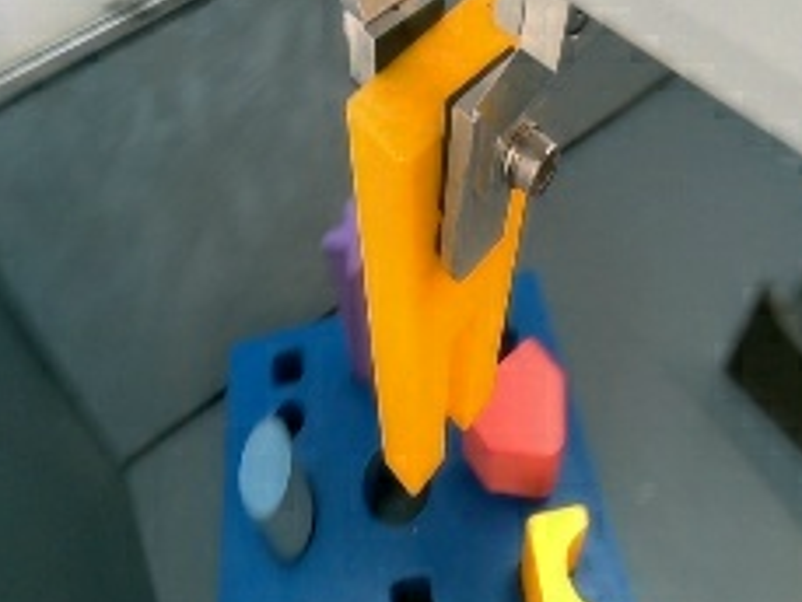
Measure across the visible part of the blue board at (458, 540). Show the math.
Physical size ≈ 22.9 cm
Endpoints: (225, 540), (614, 540)
Apparent size = 614 − 225 = 389 px
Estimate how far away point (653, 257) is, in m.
0.462
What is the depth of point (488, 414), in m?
0.298
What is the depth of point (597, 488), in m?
0.323
